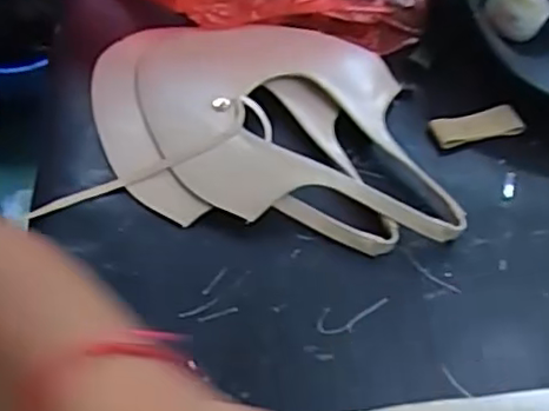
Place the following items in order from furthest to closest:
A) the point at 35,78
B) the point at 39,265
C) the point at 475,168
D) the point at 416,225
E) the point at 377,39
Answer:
1. the point at 35,78
2. the point at 377,39
3. the point at 475,168
4. the point at 416,225
5. the point at 39,265

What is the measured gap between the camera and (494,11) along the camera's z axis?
0.55 metres

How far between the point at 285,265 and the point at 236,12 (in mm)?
199

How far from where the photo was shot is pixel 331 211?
43.5cm

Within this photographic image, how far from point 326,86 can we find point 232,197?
11.4 centimetres

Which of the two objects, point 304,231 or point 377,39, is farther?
point 377,39

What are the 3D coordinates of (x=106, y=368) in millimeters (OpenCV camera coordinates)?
(-43, 42, 189)

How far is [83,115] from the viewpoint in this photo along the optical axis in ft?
1.57

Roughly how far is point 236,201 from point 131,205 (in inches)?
2.49

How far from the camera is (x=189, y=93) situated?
48.6 centimetres

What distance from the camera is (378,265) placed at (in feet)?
1.40

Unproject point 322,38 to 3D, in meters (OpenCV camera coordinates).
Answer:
(0.034, -0.119, 0.525)

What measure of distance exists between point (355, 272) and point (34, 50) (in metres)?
1.11

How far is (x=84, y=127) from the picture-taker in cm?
46.8

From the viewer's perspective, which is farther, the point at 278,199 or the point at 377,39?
the point at 377,39

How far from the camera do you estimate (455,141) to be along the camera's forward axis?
488 mm

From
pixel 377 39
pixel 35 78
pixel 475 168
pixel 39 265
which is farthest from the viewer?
pixel 35 78

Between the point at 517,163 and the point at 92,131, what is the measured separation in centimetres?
27.6

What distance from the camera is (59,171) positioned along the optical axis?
17.78 inches

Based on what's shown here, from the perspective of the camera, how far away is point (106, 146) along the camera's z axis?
0.46 m

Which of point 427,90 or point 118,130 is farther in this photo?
point 427,90

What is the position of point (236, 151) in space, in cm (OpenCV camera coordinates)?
(-2.3, -3.3, 44.3)

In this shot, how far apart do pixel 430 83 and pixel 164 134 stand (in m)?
0.19
